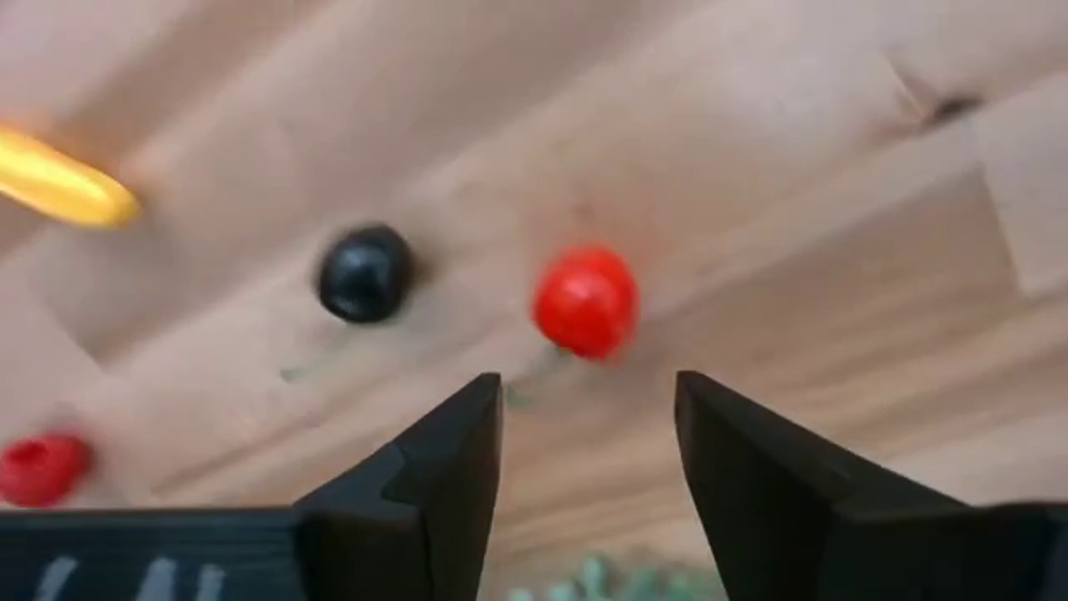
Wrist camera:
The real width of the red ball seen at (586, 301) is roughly 2.5 cm.
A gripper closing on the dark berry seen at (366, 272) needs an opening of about 2.2 cm.
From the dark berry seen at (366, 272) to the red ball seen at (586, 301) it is 5.2 cm.
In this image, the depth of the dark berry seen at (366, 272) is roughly 12.6 cm.
